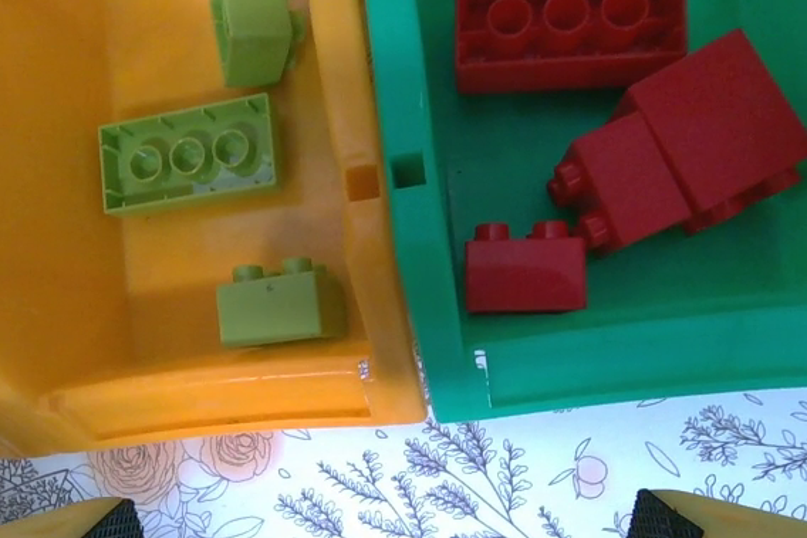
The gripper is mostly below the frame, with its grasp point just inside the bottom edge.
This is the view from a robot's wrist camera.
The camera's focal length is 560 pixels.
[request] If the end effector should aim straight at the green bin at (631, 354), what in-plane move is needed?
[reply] Shift it 0.062 metres to the right and 0.003 metres up.
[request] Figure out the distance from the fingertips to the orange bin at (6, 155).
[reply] 0.150 metres, roughly.
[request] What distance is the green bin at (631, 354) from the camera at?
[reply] Depth: 0.138 metres.
